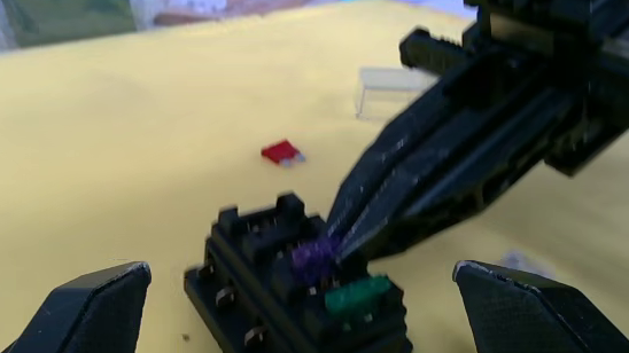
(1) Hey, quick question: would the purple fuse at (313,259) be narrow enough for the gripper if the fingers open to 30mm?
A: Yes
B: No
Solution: A
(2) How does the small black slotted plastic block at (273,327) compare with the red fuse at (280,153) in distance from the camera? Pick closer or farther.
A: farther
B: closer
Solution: B
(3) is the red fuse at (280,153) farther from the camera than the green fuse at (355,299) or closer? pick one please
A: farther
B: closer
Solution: A
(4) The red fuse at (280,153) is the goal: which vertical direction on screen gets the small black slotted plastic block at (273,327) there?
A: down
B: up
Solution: B
